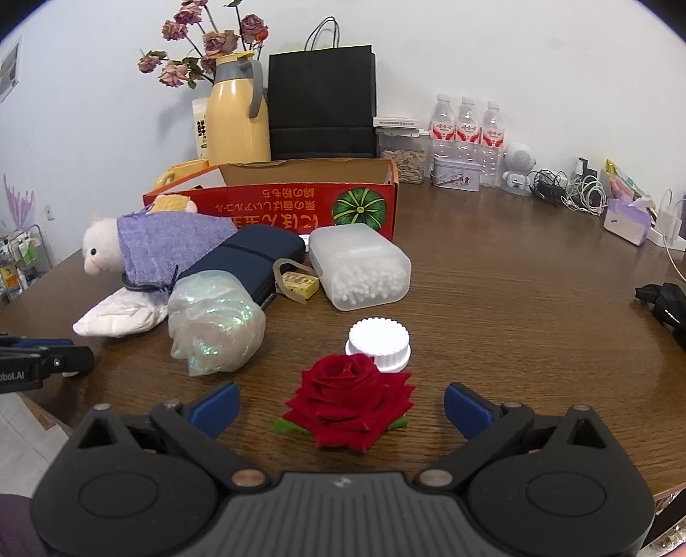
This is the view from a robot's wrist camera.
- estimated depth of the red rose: 13.5 cm
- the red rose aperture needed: 4.8 cm
